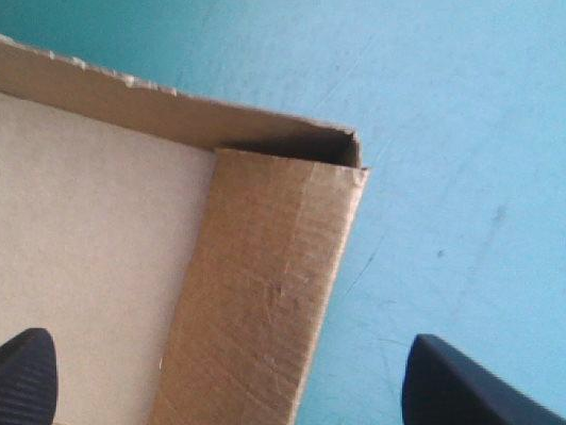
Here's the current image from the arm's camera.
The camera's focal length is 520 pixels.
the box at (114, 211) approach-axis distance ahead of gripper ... 18 centimetres
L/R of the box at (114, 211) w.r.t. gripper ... left
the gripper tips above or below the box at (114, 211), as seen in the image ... below
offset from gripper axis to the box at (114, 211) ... left 6 centimetres / down 2 centimetres
